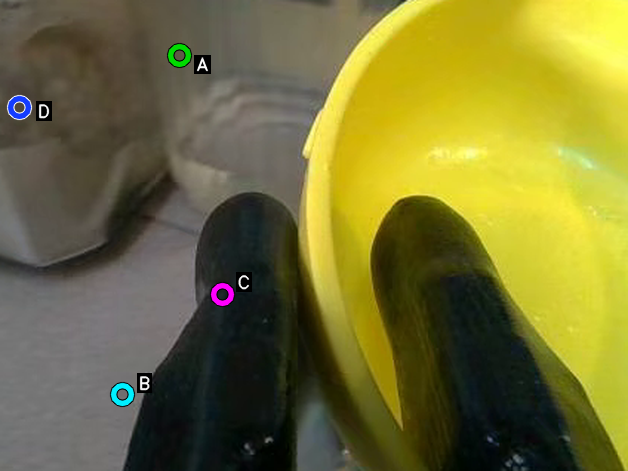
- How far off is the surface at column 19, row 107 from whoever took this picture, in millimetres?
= 165
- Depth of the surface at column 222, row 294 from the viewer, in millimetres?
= 69
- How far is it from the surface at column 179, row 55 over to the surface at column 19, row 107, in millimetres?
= 54
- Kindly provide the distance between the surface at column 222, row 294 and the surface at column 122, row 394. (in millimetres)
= 133
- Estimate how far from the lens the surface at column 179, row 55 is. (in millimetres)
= 194
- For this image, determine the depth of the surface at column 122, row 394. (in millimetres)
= 186
